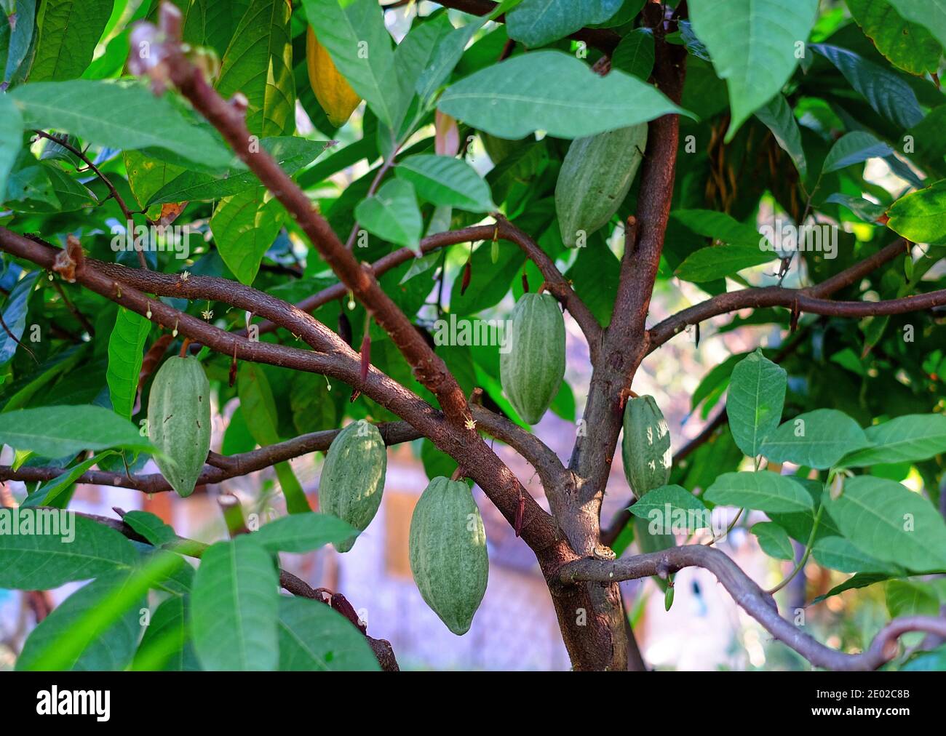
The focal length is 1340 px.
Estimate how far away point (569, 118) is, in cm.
102.1
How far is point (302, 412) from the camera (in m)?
1.798
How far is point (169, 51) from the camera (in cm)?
91.8
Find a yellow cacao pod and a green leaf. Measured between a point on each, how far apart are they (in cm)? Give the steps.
Yellow cacao pod: at (328, 82), depth ≈ 158.1 cm
Green leaf: at (551, 98), depth ≈ 103.5 cm
Difference in the image plane ≈ 26.4 cm
Depth difference = 158.1 - 103.5 = 54.6 cm
Straight-line distance = sqrt(difference in the image plane^2 + depth difference^2) = sqrt(26.4^2 + 54.6^2) = 60.6 cm
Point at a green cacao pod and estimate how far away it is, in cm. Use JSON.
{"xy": [448, 551], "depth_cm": 131.5}
